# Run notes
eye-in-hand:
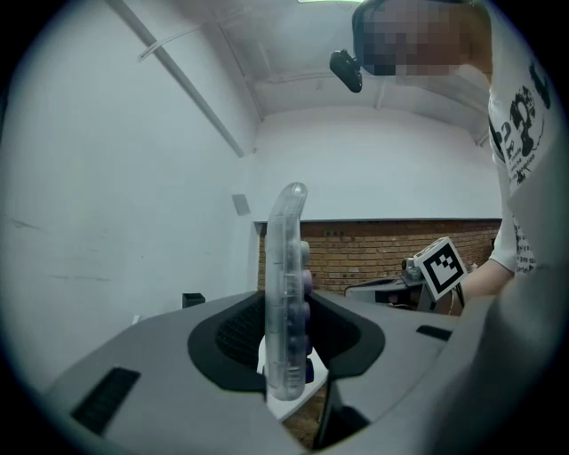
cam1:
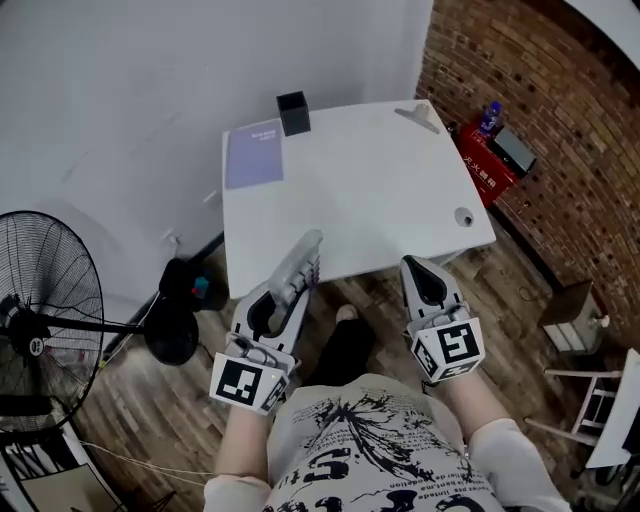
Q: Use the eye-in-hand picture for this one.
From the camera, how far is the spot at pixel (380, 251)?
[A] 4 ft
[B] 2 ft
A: A
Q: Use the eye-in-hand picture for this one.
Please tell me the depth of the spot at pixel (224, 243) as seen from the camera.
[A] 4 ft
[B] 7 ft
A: A
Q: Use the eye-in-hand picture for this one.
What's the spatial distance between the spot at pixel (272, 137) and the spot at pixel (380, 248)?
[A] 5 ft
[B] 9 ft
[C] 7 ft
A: C
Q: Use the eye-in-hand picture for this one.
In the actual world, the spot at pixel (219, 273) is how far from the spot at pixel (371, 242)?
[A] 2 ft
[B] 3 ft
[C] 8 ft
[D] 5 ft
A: D
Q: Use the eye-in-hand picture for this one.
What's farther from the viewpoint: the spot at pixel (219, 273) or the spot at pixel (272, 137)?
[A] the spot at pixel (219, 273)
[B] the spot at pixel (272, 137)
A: B
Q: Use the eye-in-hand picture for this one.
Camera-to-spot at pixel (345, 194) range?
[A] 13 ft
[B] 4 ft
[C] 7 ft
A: B
